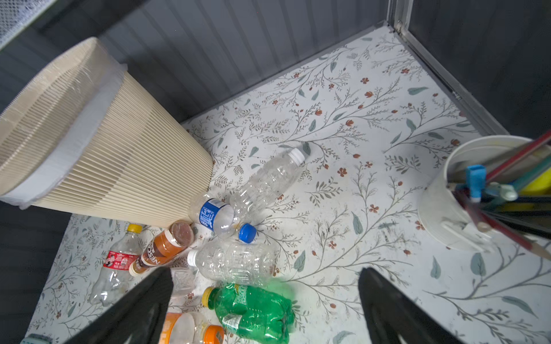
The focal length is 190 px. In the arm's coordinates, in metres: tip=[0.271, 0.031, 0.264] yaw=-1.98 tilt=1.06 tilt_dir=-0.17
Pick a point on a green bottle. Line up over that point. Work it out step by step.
Green bottle: pixel (255, 314)
Going straight down, the gripper lands at: (329, 287)
Error right in the picture ≈ -0.105 m
Error up in the picture ≈ -0.031 m
Picture right, in the arm's axes = (cos(yaw), sin(yaw)) = (cos(-1.98), sin(-1.98)) = (-0.398, -0.917)
Picture up, in the arm's axes = (-sin(yaw), cos(yaw)) = (0.917, -0.398)
Move = error right × picture right + error up × picture up = -0.105 × (-0.398, -0.917) + (-0.031) × (0.917, -0.398) = (0.013, 0.109) m
New position = tip + move = (0.271, 0.031) + (0.013, 0.109) = (0.284, 0.140) m
Length of the move = √(0.013² + 0.109²) = 0.110 m
Already lined up (within 0.02 m)? 0.110 ≥ 0.02, so no
